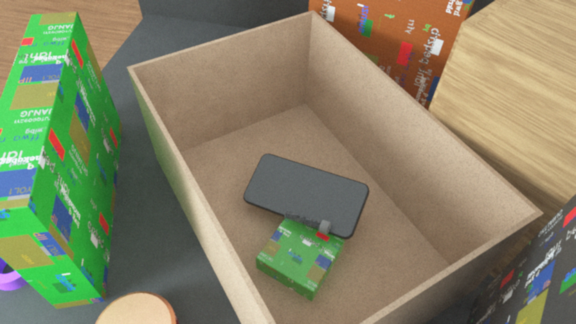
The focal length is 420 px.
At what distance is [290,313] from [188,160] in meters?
0.269

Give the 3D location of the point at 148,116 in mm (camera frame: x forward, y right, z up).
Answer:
(492, -163, 54)

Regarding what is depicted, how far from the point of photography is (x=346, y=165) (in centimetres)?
62.2

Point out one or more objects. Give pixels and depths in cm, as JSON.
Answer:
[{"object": "bolt", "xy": [309, 222], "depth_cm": 50.3}, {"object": "phone", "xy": [307, 193], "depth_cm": 53.1}, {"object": "box", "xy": [299, 257], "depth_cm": 49.5}]

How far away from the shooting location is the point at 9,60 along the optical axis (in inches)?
73.15

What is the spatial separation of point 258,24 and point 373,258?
1.726 feet

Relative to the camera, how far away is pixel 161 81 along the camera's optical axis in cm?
52.5

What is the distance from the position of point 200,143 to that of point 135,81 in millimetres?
180

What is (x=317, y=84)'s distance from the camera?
2.104ft

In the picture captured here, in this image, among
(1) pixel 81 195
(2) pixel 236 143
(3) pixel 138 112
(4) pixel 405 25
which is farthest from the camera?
(3) pixel 138 112

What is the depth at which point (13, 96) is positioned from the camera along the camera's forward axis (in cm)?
41.5

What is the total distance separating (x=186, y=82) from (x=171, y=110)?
46 millimetres

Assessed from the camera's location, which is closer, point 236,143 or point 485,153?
point 485,153

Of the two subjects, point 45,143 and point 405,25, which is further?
point 405,25

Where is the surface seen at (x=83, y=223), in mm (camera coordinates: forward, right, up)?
(448, -218, -65)

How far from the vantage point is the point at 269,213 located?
56.5 cm

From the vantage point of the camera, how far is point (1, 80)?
1.772 metres

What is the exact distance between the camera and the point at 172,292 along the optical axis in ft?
1.628
